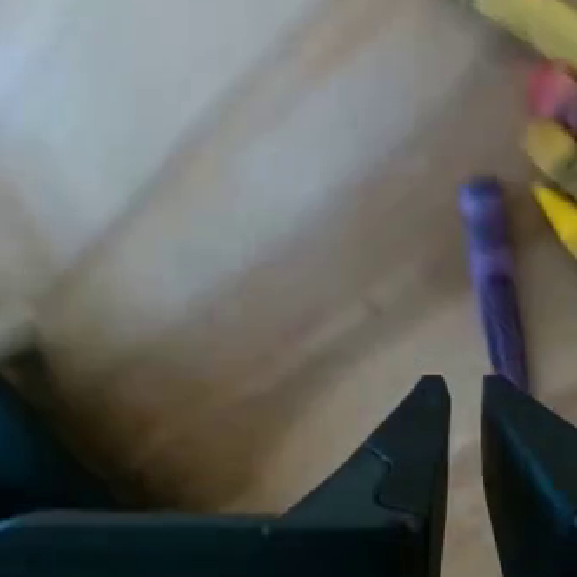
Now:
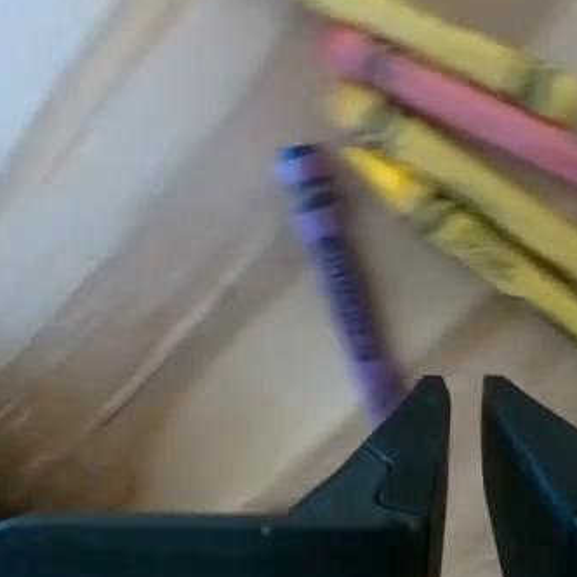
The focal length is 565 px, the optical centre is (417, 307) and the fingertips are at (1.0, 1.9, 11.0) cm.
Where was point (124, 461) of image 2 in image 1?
[242, 451]
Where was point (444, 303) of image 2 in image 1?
out of view
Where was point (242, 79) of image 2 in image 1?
[432, 102]
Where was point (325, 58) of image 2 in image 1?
[522, 91]
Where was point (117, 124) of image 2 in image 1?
[293, 133]
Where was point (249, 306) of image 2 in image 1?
[399, 323]
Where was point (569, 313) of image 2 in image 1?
out of view
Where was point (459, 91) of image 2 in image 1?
out of view
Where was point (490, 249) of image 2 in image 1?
out of view
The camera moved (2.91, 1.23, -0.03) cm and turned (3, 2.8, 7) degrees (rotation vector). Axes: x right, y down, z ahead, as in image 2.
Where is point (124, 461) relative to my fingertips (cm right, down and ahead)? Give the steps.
Same point in image 1: (242, 451)
Lens distortion: small
Corrected for the turn = (242, 451) rotated by (-3, -2.8, -7) degrees = (230, 508)
Shift in x = 230 − 124 = 106 px
Pixels from centre = 230 − 417 = -187 px
Depth = (focal length × move right − pixels from centre × move ahead) / shift = (565 × 2.91 − (-187) × (-0.03)) / 106 = (1644.15 − 5.61) / 106 = 1638.54 / 106 = 15.5 cm
Right of the camera ≈ -8.2 cm
Down from the camera ≈ 4.3 cm
Offset = (right, down, depth) − fingertips = (-8.2, 4.3, 15.5) − (1.0, 1.9, 11.0) = (-9.2, 2.4, 4.5) cm
Between the fingers? no
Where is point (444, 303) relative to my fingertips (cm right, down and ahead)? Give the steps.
Same point in image 1: out of view, so can't triangulate
Depth by eye ≈ 12.6 cm
Right of the camera = (x − centre x) × depth / focal length = (444 − 417) × 12.6 / 565 = 0.6 cm
Down from the camera = (y − centre y) × depth / focal length = (303 − 307) × 12.6 / 565 = -0.1 cm
Offset = (right, down, depth) − fingertips = (0.6, -0.1, 12.6) − (1.0, 1.9, 11.0) = (-0.4, -2.0, 1.6) cm
Between the fingers? no
